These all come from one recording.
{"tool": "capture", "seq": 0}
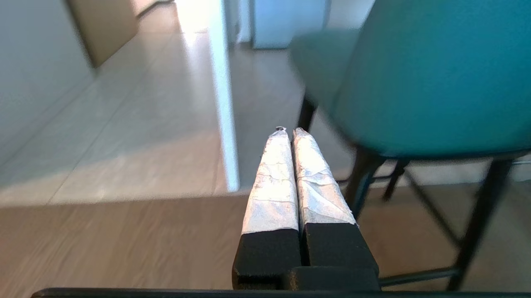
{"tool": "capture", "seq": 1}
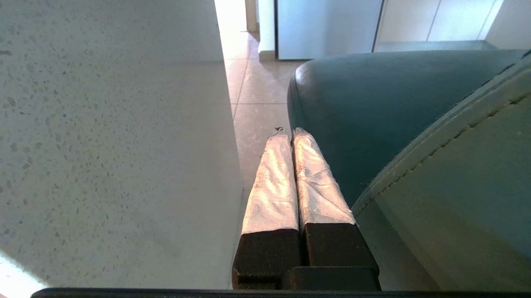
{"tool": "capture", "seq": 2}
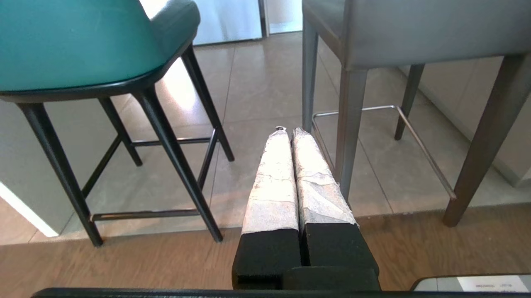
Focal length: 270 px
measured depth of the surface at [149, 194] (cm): 101.9
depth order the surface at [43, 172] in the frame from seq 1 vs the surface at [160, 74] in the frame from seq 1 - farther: surface at [160, 74] in the frame from seq 1
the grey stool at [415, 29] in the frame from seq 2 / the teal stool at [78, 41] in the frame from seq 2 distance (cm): 54.2
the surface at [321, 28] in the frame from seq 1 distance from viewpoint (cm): 172.3
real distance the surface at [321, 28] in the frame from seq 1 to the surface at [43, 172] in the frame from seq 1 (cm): 179.2
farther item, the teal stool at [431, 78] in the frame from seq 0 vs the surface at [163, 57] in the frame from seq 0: surface at [163, 57] in the frame from seq 0
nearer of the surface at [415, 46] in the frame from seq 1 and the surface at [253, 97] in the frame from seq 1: surface at [253, 97] in the frame from seq 1
